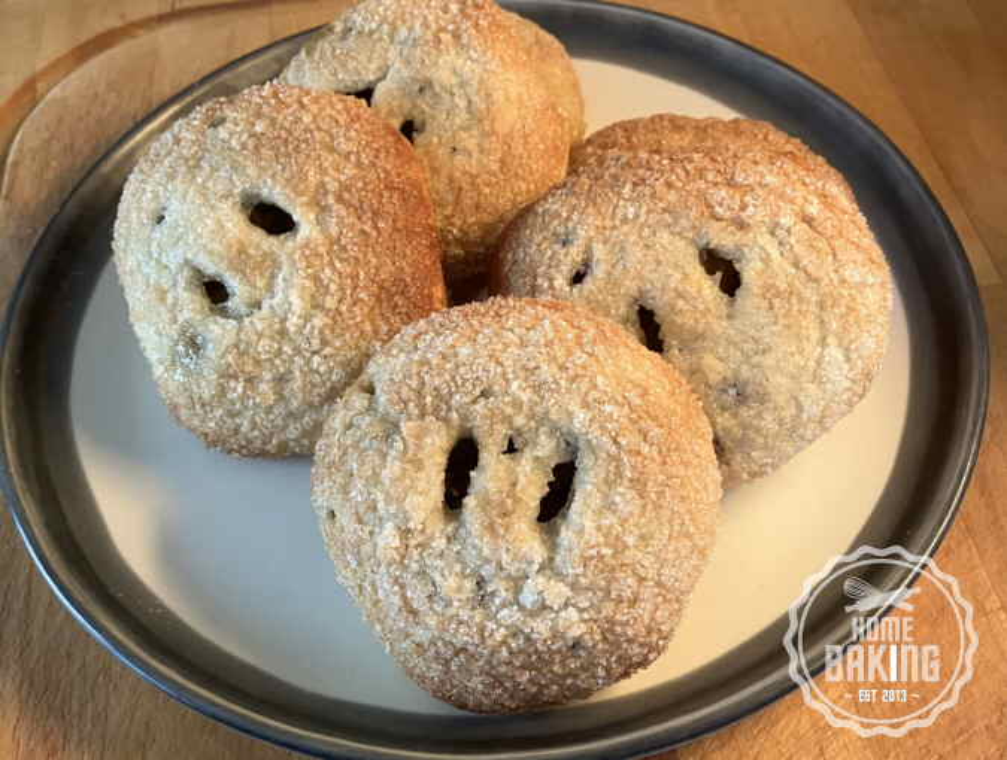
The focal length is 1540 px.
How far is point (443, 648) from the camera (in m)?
0.32
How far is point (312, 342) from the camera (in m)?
0.35
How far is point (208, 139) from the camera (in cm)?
37.0
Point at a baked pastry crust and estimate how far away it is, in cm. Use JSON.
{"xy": [497, 546], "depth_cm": 31.5}
